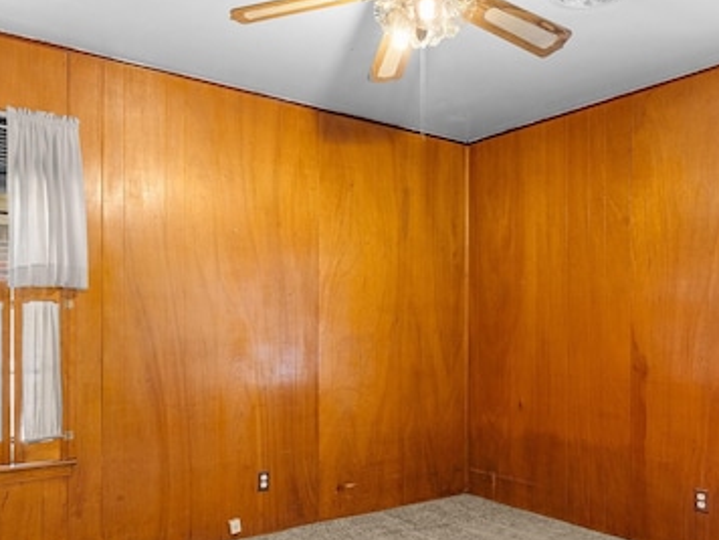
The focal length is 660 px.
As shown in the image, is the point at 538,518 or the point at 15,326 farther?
the point at 538,518

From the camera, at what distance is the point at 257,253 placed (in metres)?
4.15

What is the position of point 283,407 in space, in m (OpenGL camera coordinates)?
(-0.48, -0.88, -4.17)

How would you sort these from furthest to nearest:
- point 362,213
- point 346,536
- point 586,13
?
point 362,213, point 346,536, point 586,13

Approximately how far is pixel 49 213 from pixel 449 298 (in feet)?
9.45

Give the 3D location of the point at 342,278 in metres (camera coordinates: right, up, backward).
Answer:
(-0.12, -0.06, -4.52)

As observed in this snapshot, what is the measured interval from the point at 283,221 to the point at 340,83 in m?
0.91

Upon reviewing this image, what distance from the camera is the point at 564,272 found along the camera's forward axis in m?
4.47

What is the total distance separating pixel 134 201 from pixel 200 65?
2.75 ft

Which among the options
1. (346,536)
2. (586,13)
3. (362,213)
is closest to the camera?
(586,13)

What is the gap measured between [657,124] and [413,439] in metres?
2.61

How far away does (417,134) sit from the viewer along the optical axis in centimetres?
501

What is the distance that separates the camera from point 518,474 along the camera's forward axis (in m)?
4.66

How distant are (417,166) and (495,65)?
53.2 inches

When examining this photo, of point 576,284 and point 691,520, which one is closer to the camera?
point 691,520

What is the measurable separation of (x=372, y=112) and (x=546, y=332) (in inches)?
75.2

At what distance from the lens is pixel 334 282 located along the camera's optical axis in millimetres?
4482

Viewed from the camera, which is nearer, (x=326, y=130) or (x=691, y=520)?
(x=691, y=520)

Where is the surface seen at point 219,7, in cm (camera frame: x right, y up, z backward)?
(-64, 118, -310)

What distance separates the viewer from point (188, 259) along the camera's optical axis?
3.89 m

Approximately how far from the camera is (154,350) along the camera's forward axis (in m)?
3.71

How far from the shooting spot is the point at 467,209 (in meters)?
5.24

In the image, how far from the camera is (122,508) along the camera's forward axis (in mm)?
3517
